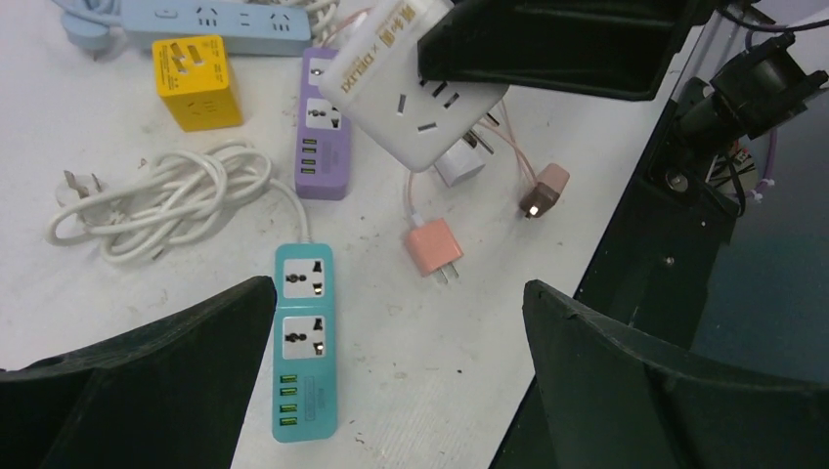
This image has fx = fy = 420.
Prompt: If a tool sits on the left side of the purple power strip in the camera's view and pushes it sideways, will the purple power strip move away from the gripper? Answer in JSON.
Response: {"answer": "no"}

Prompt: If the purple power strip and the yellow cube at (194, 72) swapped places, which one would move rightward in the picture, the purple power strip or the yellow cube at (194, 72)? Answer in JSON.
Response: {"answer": "the yellow cube"}

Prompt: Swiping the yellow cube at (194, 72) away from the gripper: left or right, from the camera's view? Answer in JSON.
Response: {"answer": "left"}

